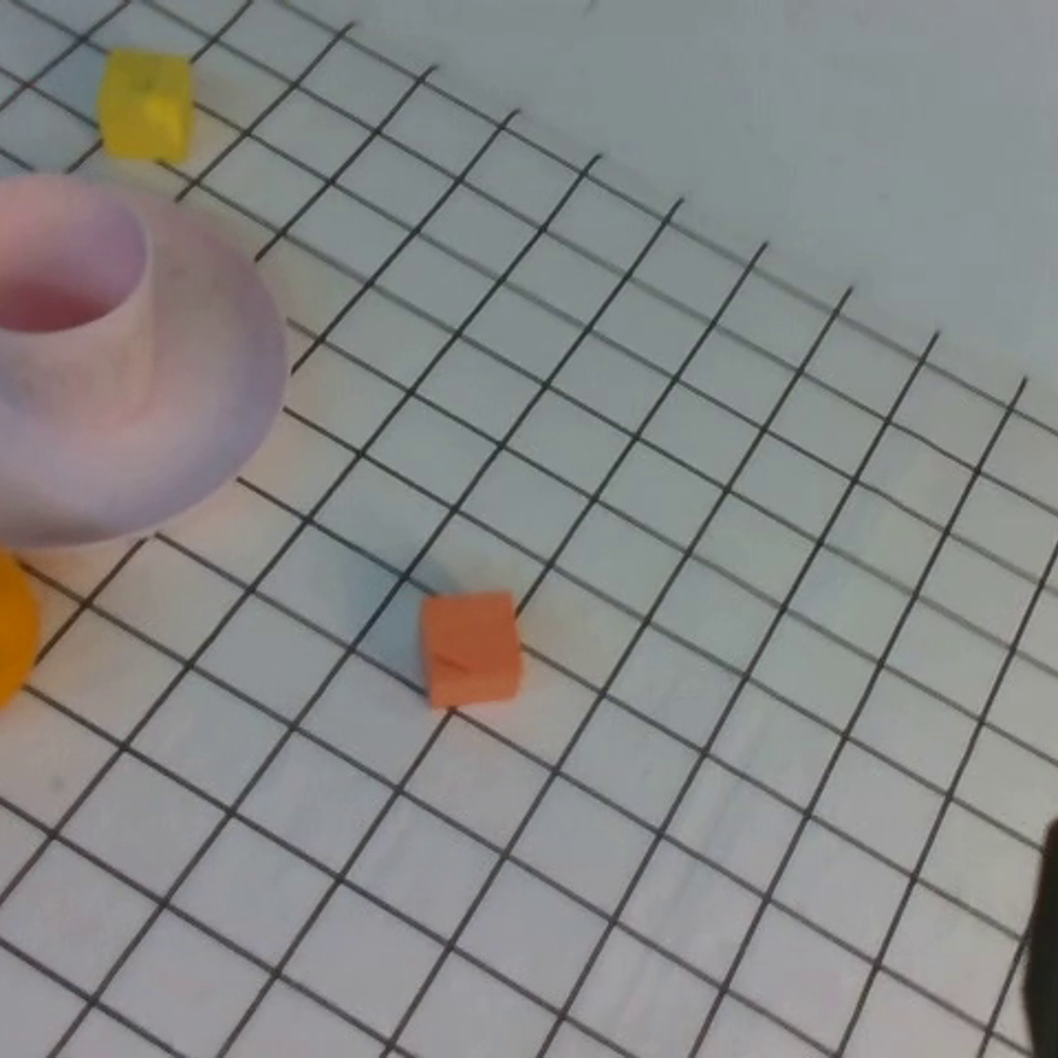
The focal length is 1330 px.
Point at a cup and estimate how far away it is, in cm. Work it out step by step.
Location: (38, 285)
Edges: (35, 175), (35, 415)
Size in pixels = 415 - 175 = 240 px
Real size ≈ 9.6 cm
Depth = focal length · real size / size in pixels = 1330 · 9.6 / 240 = 53.2 cm
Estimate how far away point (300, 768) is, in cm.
52.0
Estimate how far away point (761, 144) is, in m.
0.632
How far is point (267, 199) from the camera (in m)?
0.634
